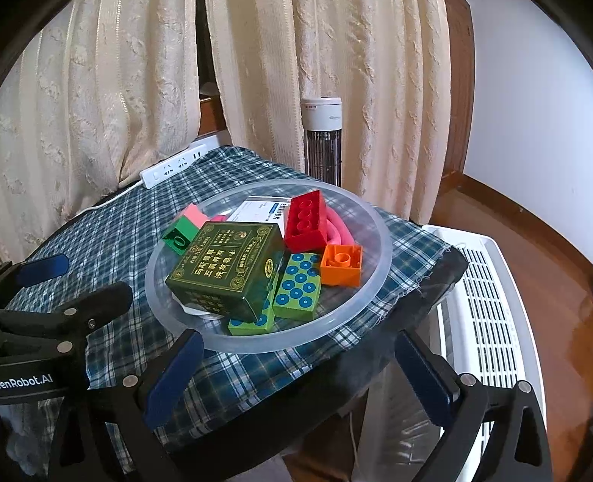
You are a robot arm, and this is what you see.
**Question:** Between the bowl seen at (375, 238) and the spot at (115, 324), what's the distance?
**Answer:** The distance from the bowl seen at (375, 238) to the spot at (115, 324) is 26.9 centimeters.

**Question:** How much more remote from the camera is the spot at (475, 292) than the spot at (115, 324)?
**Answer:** Behind the spot at (115, 324), at a greater camera distance, sits the spot at (475, 292), by 13.5 centimeters.

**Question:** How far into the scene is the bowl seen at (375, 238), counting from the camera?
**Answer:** The bowl seen at (375, 238) sits 20.1 centimeters from the camera.

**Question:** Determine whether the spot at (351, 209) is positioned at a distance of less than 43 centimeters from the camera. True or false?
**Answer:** True.

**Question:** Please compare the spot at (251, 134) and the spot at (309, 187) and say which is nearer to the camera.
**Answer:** Between the spot at (251, 134) and the spot at (309, 187), the one that comes first in depth is the spot at (309, 187).

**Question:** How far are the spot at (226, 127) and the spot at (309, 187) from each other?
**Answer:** The distance separating the spot at (226, 127) and the spot at (309, 187) is roughly 50.0 centimeters.

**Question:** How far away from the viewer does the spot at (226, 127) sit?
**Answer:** The z-distance from the camera to the spot at (226, 127) is 63.0 centimeters.

